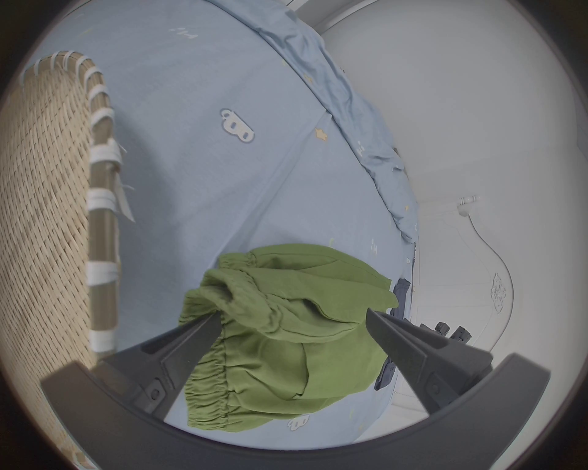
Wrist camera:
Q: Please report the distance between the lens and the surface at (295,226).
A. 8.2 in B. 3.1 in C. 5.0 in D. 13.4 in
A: A
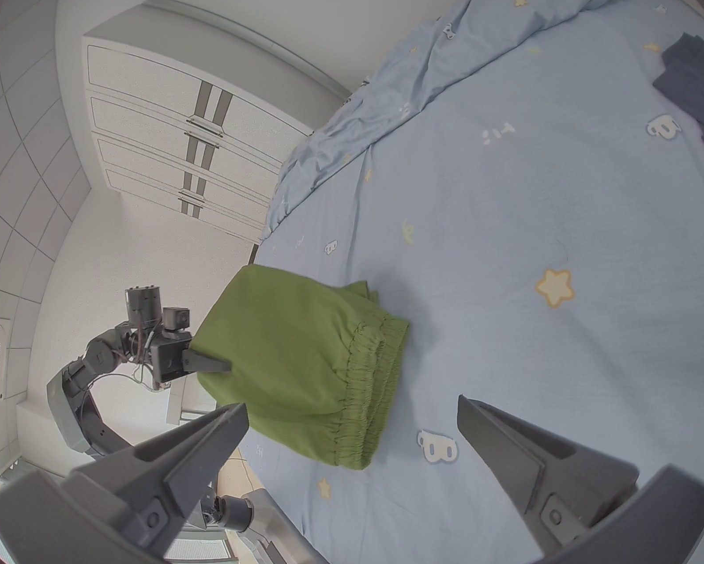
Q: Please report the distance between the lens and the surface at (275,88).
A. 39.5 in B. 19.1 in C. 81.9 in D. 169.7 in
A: A
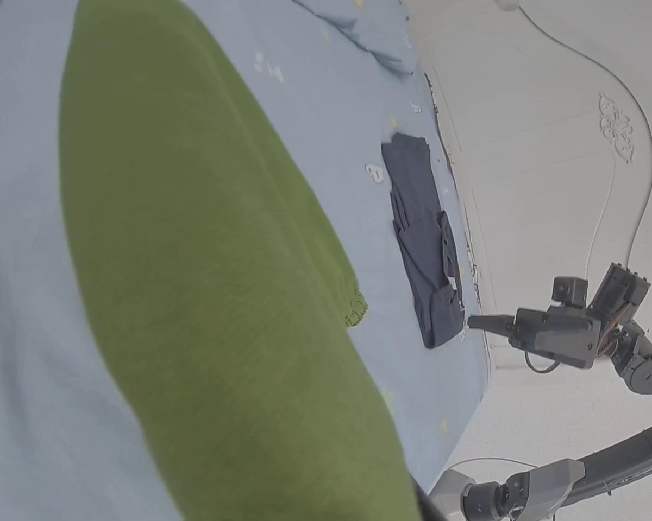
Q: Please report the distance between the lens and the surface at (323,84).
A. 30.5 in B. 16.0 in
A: B
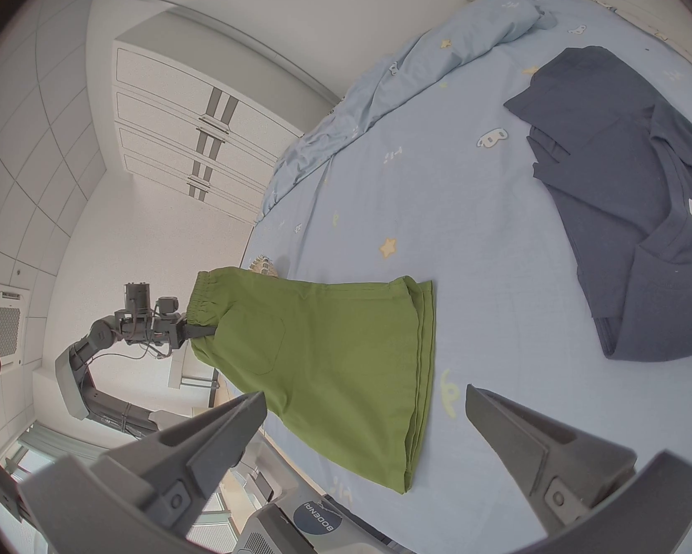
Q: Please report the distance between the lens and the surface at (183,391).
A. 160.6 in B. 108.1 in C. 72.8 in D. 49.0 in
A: B
